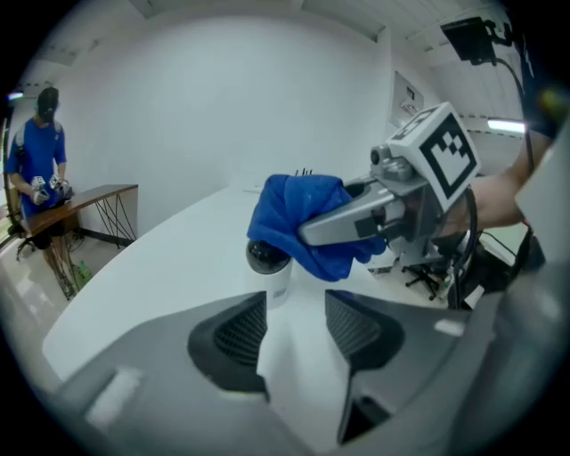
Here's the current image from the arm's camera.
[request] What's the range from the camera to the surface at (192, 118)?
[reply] Approx. 72.0 cm
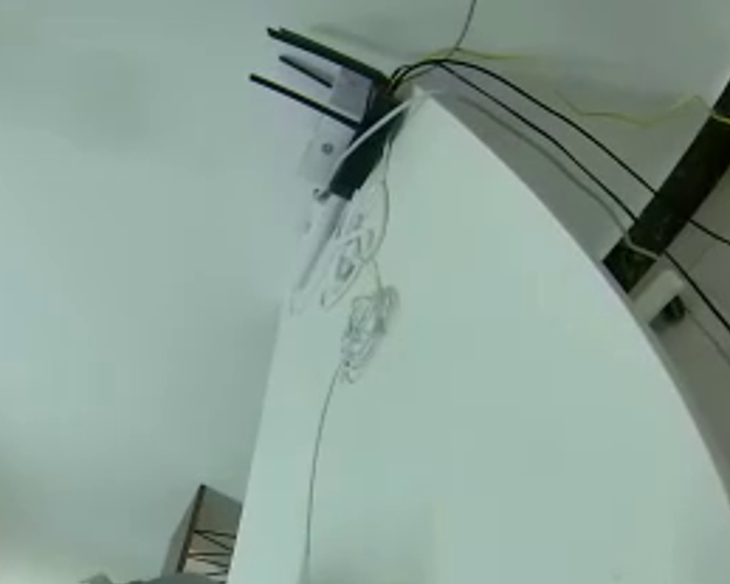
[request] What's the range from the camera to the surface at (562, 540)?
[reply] Approx. 15.0 cm
